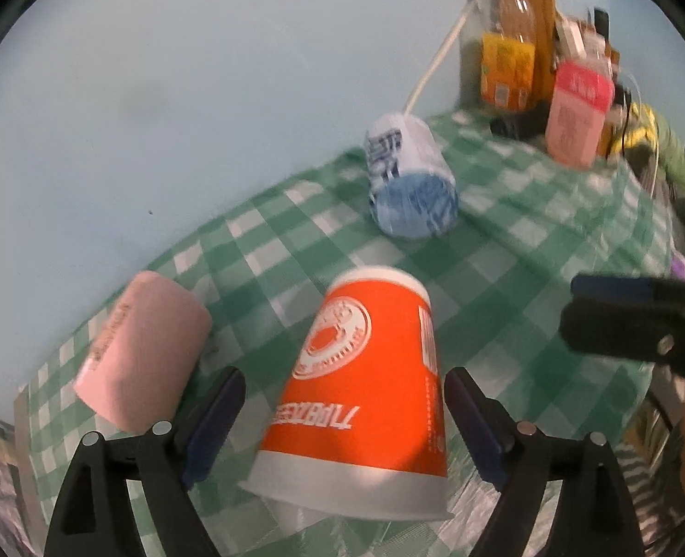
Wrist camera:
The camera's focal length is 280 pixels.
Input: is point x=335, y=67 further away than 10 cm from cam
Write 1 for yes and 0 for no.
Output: 1
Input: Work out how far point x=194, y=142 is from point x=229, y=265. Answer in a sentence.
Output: The direct distance between point x=194, y=142 and point x=229, y=265 works out to 12.5 cm.
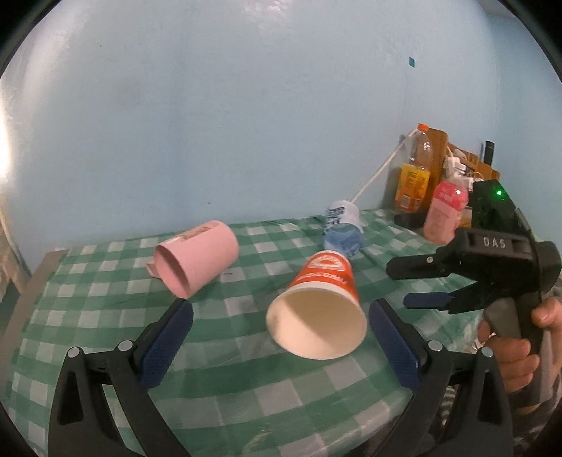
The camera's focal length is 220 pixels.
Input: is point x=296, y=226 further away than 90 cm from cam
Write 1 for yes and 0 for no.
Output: 0
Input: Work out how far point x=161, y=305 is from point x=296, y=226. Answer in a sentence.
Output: The direct distance between point x=161, y=305 and point x=296, y=226 works out to 29.5 cm.
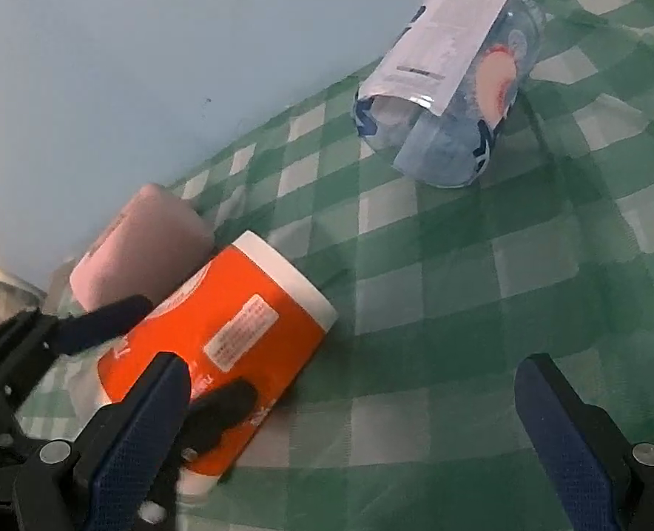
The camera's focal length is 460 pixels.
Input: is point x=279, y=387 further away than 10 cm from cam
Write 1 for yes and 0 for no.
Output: 1
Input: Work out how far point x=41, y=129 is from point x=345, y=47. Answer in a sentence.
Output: The direct distance between point x=41, y=129 and point x=345, y=47 works out to 32.9 cm.
